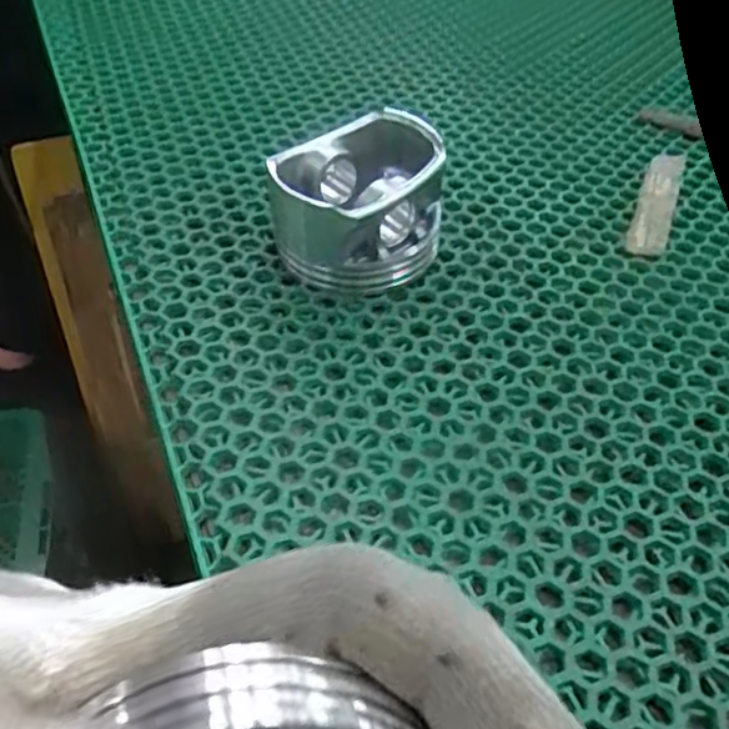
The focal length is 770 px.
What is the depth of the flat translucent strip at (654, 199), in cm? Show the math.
Endpoints: (667, 154), (643, 257)
Real size ~ 5.4 cm
Apparent size = sqrt((667 - 643)**2 + (257 - 154)**2) = 106 px
Distance from the camera = focal length * real size / apparent size = 770 * 5.4 / 106 = 39.2 cm
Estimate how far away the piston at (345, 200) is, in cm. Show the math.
Endpoints: (371, 111), (371, 294)
Real size ~ 8.2 cm
Apparent size = 294 - 111 = 183 px
Distance from the camera = focal length * real size / apparent size = 770 * 8.2 / 183 = 34.5 cm
